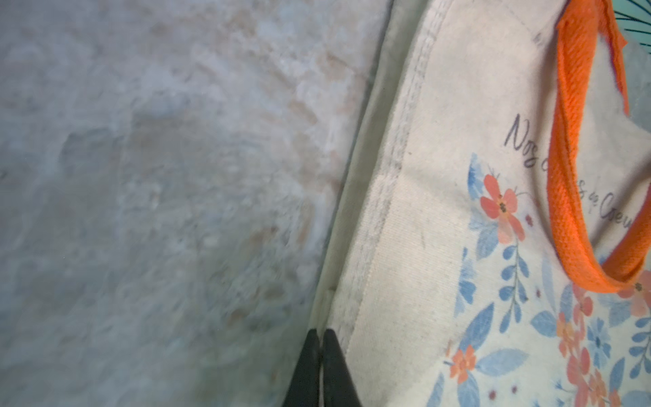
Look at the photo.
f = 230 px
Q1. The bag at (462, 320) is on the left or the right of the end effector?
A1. Right

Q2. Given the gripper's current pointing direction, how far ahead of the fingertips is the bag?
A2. 2.1 centimeters

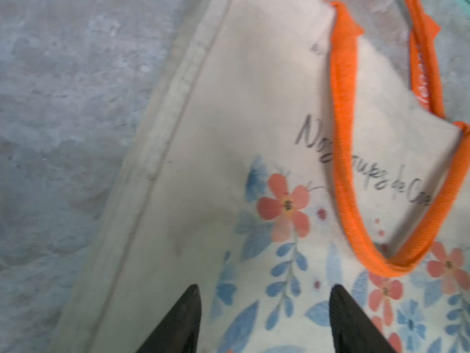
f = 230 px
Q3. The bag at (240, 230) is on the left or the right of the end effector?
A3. Left

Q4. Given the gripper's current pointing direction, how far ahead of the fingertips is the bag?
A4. 4.4 centimeters

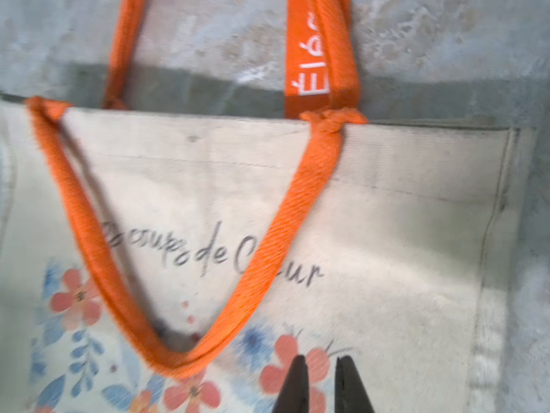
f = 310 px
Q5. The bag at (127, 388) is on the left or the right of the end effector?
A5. Left

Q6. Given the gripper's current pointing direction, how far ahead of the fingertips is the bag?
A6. 7.2 centimeters

